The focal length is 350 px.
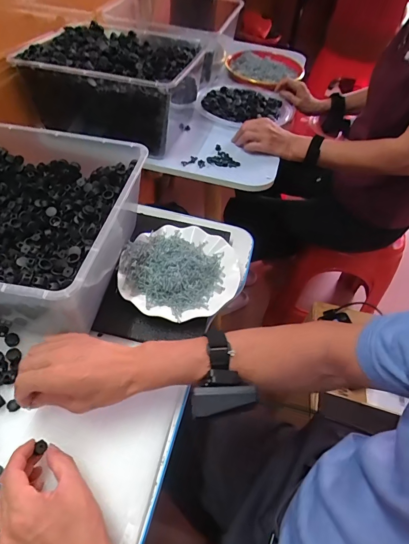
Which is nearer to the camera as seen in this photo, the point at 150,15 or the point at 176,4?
the point at 150,15

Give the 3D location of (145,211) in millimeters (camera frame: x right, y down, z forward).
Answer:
(-114, -117, 668)

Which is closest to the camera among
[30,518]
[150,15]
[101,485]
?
[30,518]

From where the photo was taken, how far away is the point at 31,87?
62.3 centimetres

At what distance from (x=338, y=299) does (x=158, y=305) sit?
1.123m

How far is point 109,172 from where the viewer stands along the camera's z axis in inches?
21.52

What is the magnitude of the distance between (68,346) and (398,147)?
0.646 meters

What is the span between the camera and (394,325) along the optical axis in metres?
0.324

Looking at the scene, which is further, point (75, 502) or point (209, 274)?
point (209, 274)

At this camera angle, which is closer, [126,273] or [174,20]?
[126,273]

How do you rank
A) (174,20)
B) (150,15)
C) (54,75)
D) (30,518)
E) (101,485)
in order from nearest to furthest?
(30,518)
(101,485)
(54,75)
(150,15)
(174,20)

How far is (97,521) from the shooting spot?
32.1 centimetres

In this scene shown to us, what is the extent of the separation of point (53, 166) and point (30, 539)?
1.649ft

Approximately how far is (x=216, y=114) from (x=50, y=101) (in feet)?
1.208

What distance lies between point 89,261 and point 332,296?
4.113 ft

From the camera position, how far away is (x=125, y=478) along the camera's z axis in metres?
0.387

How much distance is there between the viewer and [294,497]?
39.5cm

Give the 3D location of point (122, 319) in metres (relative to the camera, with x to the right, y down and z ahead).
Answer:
(-0.118, 0.069, 0.502)

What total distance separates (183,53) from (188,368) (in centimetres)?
64.5

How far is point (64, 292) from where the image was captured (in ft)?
1.162

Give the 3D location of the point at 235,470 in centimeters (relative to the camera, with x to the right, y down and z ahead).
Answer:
(4.7, 29.8, 52.0)

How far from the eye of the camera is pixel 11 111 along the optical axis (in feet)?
2.147

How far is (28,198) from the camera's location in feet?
1.880
